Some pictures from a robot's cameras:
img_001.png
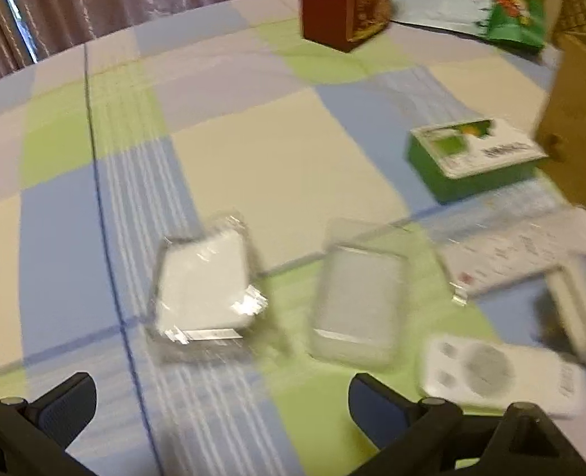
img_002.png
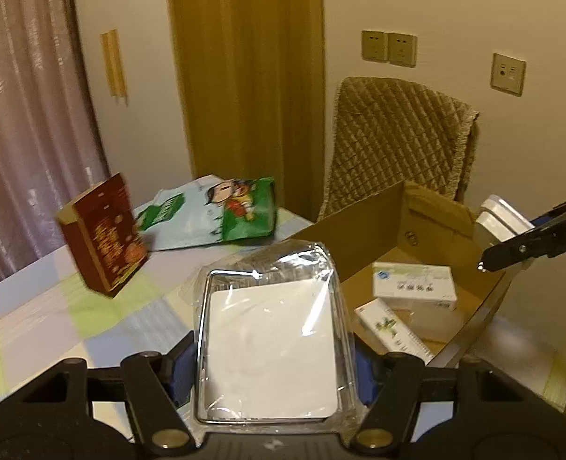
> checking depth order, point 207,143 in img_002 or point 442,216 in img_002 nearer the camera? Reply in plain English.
Depth-wise, of point 207,143 in img_002 and point 442,216 in img_002, the nearer is point 442,216 in img_002.
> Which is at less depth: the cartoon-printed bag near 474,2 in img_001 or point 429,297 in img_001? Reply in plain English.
Looking at the cartoon-printed bag near 474,2 in img_001 and point 429,297 in img_001, what sits nearer the lens is point 429,297 in img_001.
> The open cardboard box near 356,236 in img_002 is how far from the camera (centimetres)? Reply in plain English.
Looking through the camera, the open cardboard box near 356,236 in img_002 is about 47.7 cm away.
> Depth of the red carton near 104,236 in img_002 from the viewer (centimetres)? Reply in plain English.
The z-distance from the camera to the red carton near 104,236 in img_002 is 46.0 cm.
